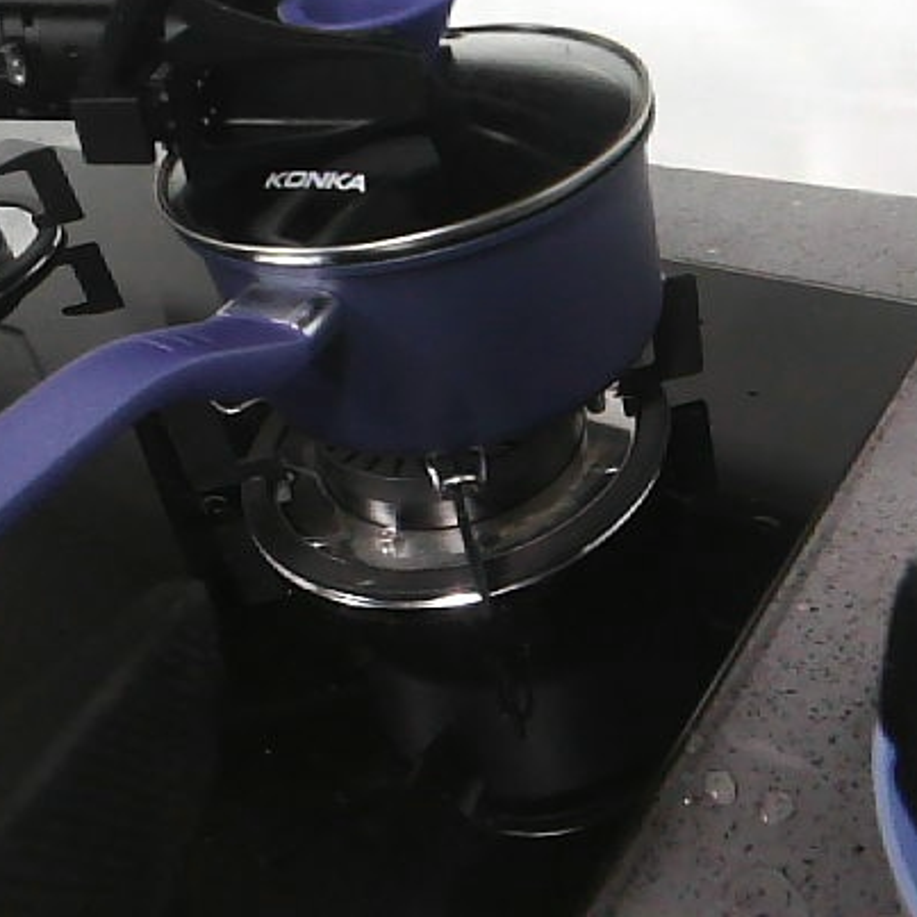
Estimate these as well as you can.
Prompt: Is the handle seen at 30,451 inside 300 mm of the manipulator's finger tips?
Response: yes

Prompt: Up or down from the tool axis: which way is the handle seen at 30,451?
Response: down

